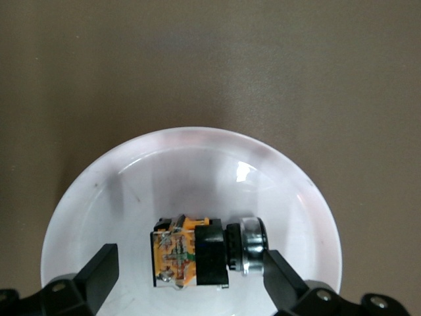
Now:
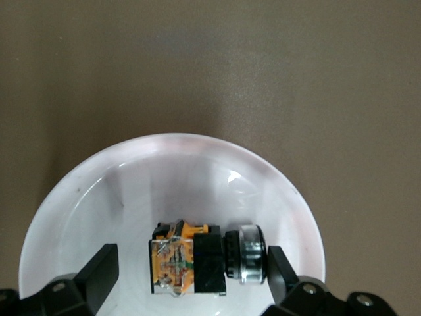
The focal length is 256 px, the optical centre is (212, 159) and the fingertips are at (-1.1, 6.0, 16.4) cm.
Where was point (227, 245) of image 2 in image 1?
[228, 236]
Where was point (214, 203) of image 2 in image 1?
[218, 196]
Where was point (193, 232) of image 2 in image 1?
[194, 224]
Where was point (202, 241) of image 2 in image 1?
[203, 233]
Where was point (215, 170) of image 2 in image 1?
[223, 162]
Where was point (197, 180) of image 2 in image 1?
[204, 174]
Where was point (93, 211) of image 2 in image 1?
[110, 206]
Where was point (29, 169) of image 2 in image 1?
[46, 169]
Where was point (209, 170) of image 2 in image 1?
[217, 163]
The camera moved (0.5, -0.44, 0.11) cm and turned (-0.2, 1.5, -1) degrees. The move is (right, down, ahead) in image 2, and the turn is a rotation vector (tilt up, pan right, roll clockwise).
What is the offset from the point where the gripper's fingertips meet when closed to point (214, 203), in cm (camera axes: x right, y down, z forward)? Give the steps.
In image 1: (218, 196)
Lens distortion: small
Corrected for the turn = (218, 196) rotated by (0.2, -1.5, 1) degrees = (211, 195)
Disparity in y = 195 - 203 = -8 px, too small to triangulate
Depth ≈ 16.6 cm
Right of the camera = (x - centre x) * depth / focal length = (214 - 212) * 16.6 / 256 = 0.1 cm
Down from the camera = (y - centre y) * depth / focal length = (203 - 159) * 16.6 / 256 = 2.9 cm
Offset = (right, down, depth) - fingertips = (0.1, 2.9, 16.6) - (-1.1, 6.0, 16.4) = (1.2, -3.1, 0.2) cm
Would closing now pinch that exact spot? no
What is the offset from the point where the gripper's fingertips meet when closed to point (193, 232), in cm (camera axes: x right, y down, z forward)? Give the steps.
In image 1: (194, 224)
Lens distortion: small
Corrected for the turn = (194, 224) rotated by (0.2, -1.5, 1) degrees = (186, 223)
Disparity in y = 223 - 232 = -9 px, too small to triangulate
Depth ≈ 15.1 cm
Right of the camera = (x - centre x) * depth / focal length = (193 - 212) * 15.1 / 256 = -1.1 cm
Down from the camera = (y - centre y) * depth / focal length = (232 - 159) * 15.1 / 256 = 4.3 cm
Offset = (right, down, depth) - fingertips = (-1.1, 4.3, 15.1) - (-1.1, 6.0, 16.4) = (0.0, -1.7, -1.3) cm
Would closing now pinch that exact spot? maybe
